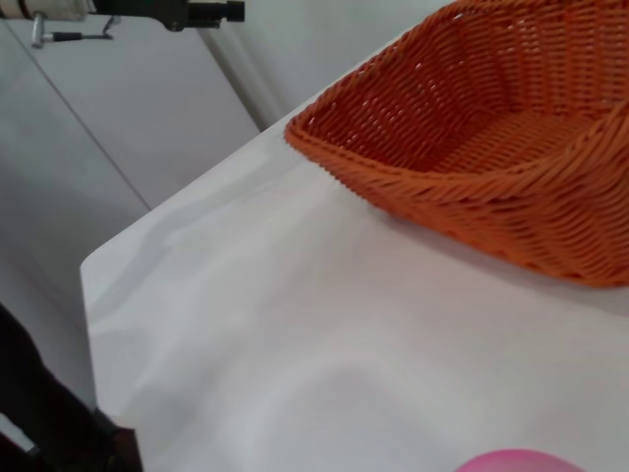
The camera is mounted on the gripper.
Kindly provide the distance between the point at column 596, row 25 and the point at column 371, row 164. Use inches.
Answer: 7.1
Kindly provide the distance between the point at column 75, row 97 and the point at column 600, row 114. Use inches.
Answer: 55.6
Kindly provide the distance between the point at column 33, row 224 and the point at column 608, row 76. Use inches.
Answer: 62.2
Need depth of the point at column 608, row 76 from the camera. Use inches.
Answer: 15.3
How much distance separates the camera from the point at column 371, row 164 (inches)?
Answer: 13.3
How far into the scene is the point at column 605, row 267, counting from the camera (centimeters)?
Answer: 27.2
